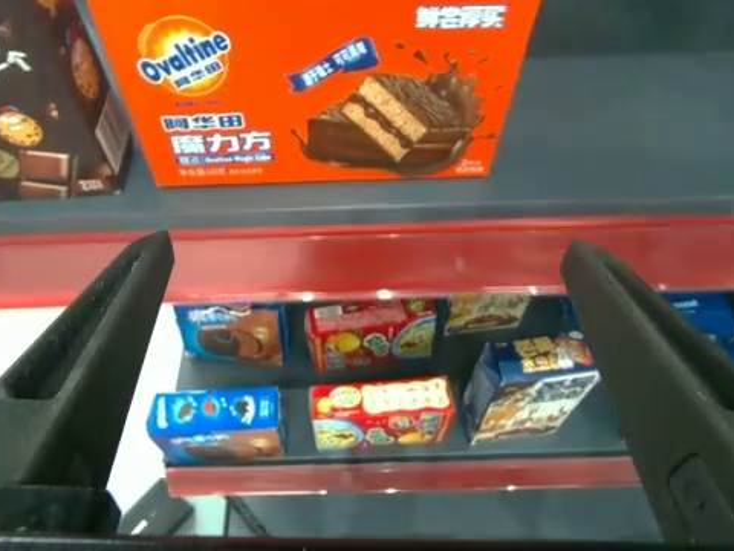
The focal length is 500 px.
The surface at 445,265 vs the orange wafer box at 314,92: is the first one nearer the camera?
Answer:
no
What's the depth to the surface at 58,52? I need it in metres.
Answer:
approx. 0.209 metres
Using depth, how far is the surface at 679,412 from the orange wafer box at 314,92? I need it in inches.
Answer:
approx. 7.7 inches
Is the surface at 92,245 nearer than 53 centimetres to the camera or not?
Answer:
yes
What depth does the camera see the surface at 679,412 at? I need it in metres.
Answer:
approx. 0.088 metres
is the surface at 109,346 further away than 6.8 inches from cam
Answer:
no
